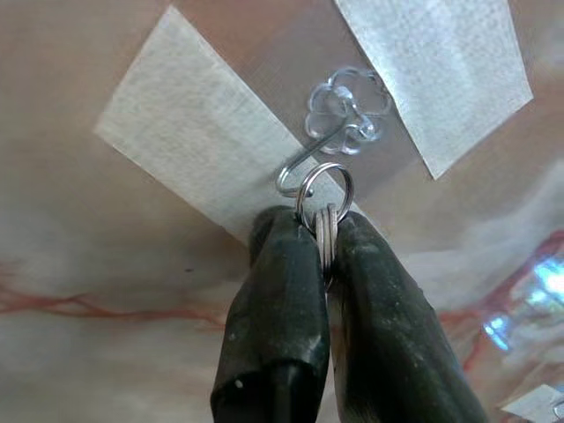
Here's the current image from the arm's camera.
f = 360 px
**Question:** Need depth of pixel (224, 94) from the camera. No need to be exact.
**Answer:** About 3 in.

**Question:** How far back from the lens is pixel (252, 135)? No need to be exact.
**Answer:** About 4 in.

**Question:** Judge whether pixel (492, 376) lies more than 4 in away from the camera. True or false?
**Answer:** True.

